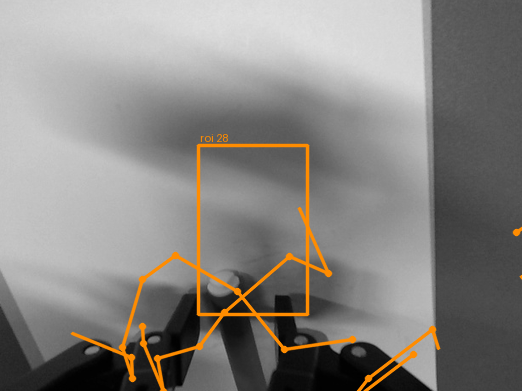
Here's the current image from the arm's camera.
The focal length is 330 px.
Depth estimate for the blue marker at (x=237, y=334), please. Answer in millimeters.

155

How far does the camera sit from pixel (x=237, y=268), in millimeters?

159

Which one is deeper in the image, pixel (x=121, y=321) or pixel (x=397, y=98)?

pixel (x=121, y=321)

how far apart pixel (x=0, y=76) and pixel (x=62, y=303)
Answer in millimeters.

110

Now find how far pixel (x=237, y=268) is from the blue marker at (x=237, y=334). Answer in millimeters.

31

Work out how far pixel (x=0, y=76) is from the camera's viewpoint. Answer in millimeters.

135

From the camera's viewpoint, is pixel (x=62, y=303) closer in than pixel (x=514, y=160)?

no

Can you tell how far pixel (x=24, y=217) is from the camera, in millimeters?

155

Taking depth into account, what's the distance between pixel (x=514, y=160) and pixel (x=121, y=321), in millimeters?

202

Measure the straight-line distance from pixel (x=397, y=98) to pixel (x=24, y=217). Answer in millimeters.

176

